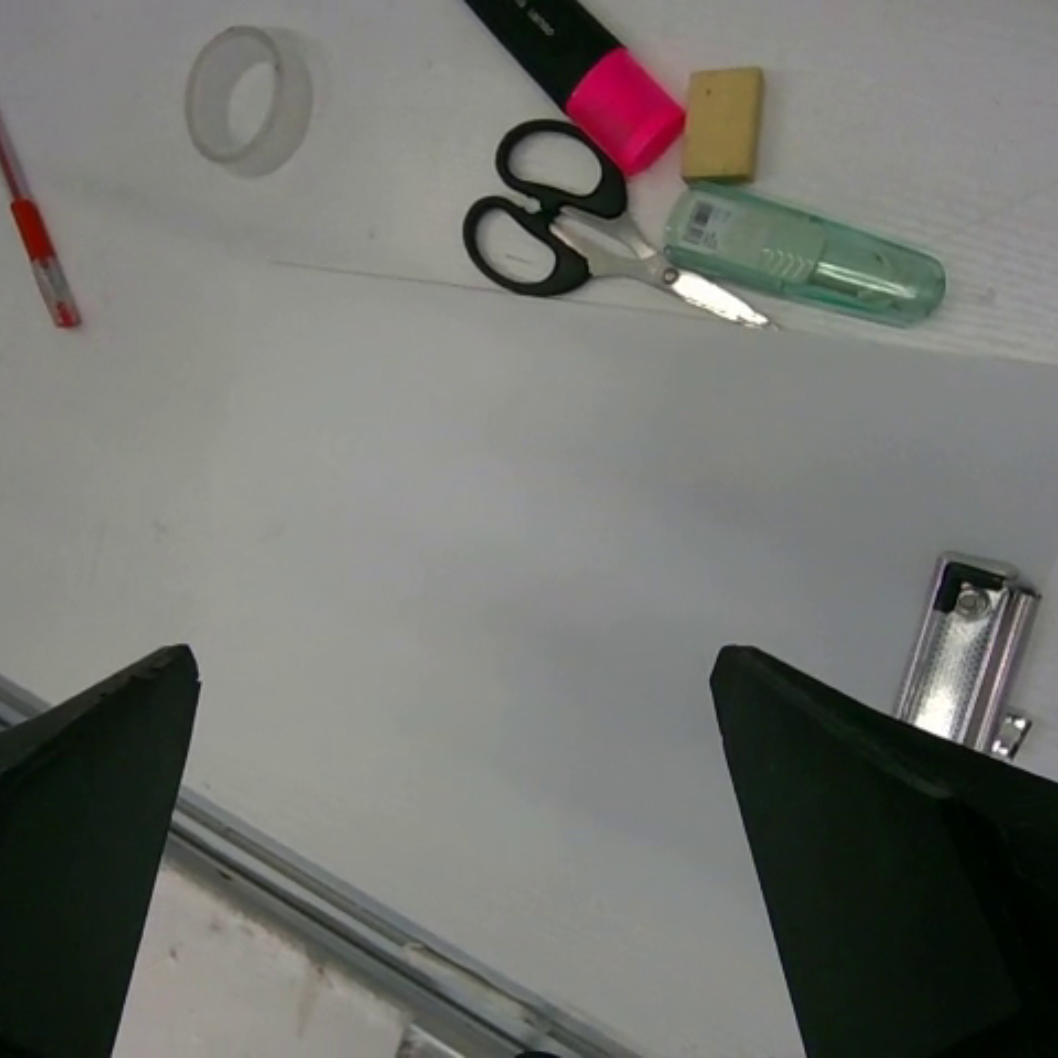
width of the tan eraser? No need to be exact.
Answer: 2 centimeters
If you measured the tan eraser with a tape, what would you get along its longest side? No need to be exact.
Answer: 3 centimeters
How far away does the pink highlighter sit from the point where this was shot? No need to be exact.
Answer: 28 centimeters
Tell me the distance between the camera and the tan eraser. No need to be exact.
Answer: 27 centimeters
